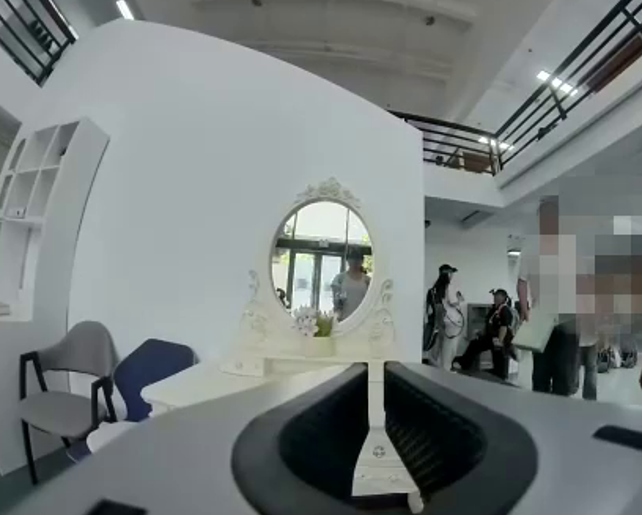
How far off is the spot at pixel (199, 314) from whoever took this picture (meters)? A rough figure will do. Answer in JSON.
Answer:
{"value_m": 1.05}
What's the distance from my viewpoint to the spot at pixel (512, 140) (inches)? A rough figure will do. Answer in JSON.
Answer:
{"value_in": 108}
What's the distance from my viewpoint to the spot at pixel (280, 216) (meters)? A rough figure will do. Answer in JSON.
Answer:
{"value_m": 1.09}
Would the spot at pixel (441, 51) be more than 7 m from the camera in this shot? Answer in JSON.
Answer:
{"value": false}
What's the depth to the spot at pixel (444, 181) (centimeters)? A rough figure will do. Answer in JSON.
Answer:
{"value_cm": 272}
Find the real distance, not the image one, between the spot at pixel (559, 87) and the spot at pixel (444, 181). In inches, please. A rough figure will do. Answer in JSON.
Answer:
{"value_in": 76}
